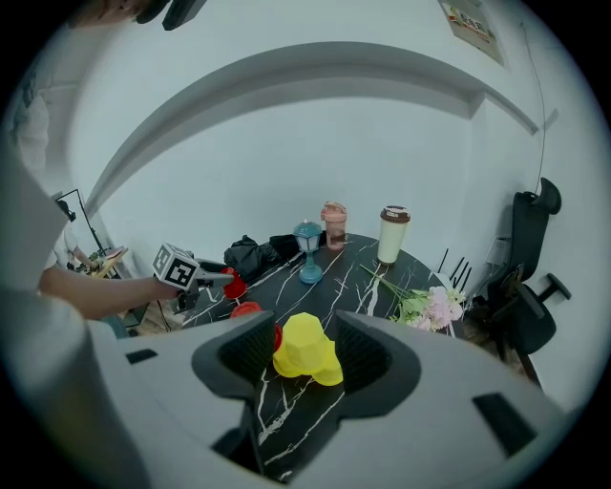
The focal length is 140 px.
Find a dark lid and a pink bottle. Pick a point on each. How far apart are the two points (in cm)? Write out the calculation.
Dark lid: at (397, 214), depth ≈ 36.1 cm
Pink bottle: at (334, 213), depth ≈ 51.1 cm
Difference in the image plane ≈ 15.6 cm
Depth difference = 51.1 - 36.1 = 15.0 cm
Distance = sqrt(difference in the image plane^2 + depth difference^2) = sqrt(15.6^2 + 15.0^2) = 21.6 cm
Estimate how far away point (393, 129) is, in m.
0.462
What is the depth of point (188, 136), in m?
0.530
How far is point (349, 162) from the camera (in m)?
0.560
